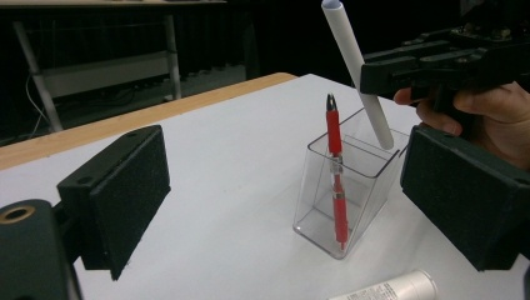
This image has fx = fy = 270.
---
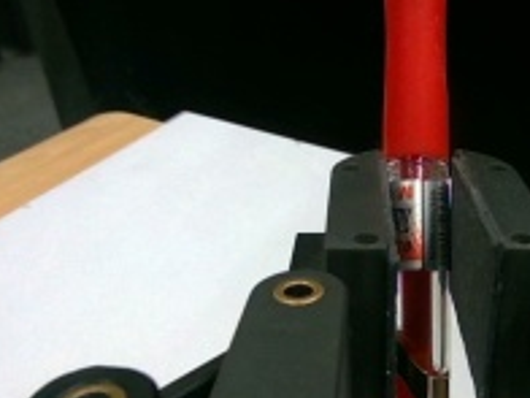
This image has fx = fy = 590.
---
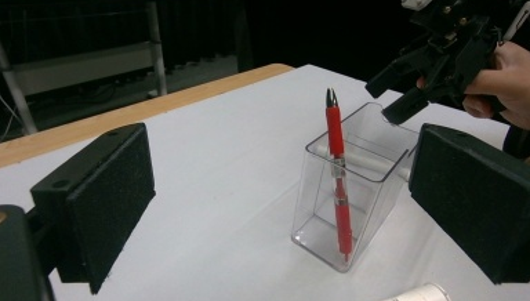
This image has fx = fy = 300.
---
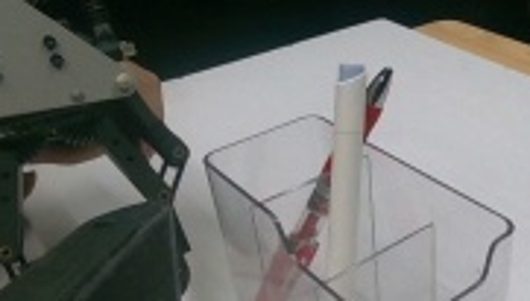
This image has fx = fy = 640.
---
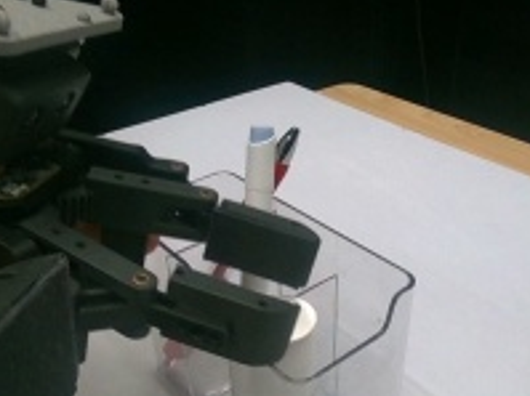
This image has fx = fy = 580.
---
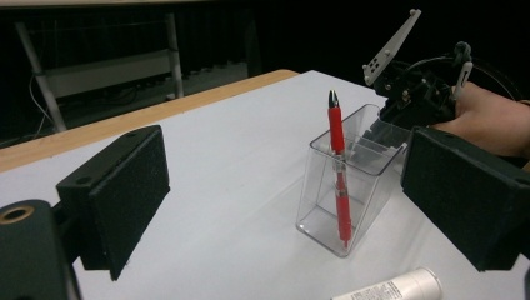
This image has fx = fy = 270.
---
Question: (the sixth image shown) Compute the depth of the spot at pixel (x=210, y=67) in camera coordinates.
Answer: 101.9 inches

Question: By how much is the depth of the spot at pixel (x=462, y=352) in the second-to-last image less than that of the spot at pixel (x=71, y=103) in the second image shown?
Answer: 48.1 inches

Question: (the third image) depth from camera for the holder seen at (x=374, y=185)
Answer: 8.0 inches

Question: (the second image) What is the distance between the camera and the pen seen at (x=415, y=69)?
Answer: 3.8 inches

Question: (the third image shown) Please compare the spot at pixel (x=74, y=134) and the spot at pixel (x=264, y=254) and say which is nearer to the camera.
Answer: the spot at pixel (x=264, y=254)

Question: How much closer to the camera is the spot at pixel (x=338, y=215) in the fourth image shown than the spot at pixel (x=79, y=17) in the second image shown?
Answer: 44.1 inches

